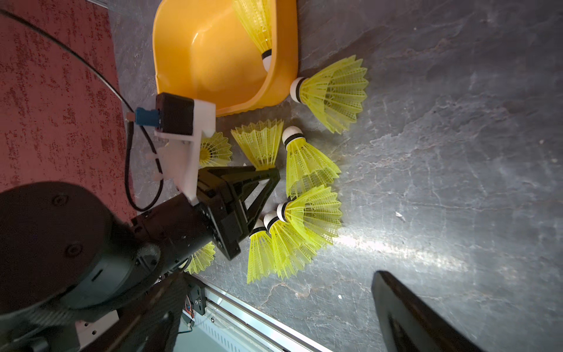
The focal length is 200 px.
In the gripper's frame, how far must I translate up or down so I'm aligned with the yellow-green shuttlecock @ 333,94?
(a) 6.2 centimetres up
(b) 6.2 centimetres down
(a)

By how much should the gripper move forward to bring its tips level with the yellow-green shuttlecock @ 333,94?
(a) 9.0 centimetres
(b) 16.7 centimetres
(b)

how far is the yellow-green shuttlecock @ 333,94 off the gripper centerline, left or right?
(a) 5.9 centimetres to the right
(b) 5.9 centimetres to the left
(a)

